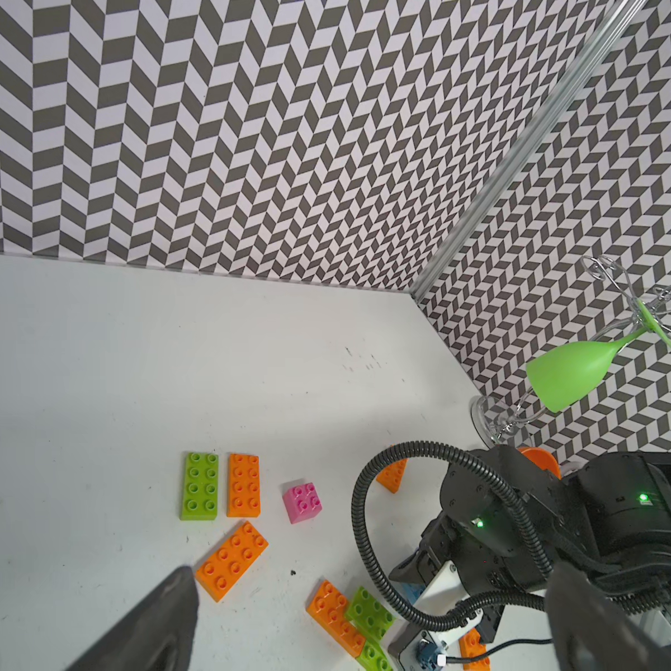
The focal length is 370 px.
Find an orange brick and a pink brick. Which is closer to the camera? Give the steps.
Orange brick: at (327, 609), depth ≈ 37.2 cm
Pink brick: at (301, 497), depth ≈ 41.8 cm
Compare the depths: 37.2 < 41.8
Answer: orange brick
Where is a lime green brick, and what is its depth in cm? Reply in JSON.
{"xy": [200, 471], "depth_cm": 38.5}
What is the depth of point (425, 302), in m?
0.98
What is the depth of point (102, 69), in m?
0.38
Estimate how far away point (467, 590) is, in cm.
31.9
